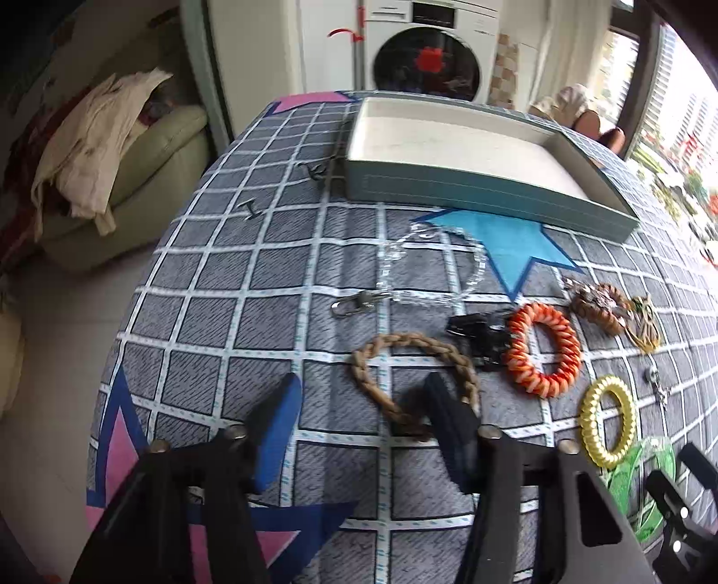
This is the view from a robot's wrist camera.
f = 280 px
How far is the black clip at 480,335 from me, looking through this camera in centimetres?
13.0
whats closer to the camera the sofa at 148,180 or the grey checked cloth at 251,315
grey checked cloth
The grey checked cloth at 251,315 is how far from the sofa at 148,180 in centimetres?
89.8
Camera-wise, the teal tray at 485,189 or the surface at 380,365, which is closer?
surface at 380,365
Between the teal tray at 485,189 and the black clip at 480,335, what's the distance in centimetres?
11.5
